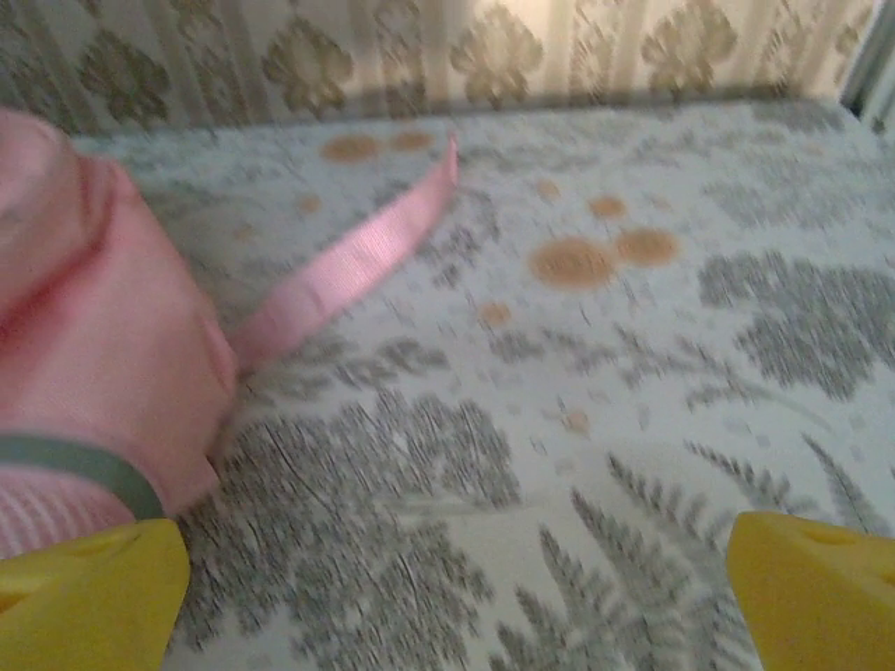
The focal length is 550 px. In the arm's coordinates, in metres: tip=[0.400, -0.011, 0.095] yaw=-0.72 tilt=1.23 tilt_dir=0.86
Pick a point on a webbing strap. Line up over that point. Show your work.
Webbing strap: pixel (367, 257)
Spot straight below the gripper: below the picture
Offset right in the picture ≈ -0.042 m
Offset up in the picture ≈ 0.171 m
Picture right, in the arm's axes = (cos(yaw), sin(yaw)) = (cos(-0.72), sin(-0.72)) = (0.752, -0.659)
Picture up, in the arm's axes = (-sin(yaw), cos(yaw)) = (0.659, 0.752)
Move = offset right × picture right + offset up × picture up = -0.042 × (0.752, -0.659) + 0.171 × (0.659, 0.752) = (0.081, 0.156) m
Goal = tip + move = (0.400, -0.011) + (0.081, 0.156) = (0.481, 0.145) m
Distance to move = √(0.081² + 0.156²) = 0.176 m
Lined up already (within 0.02 m)? 0.176 ≥ 0.02, so no
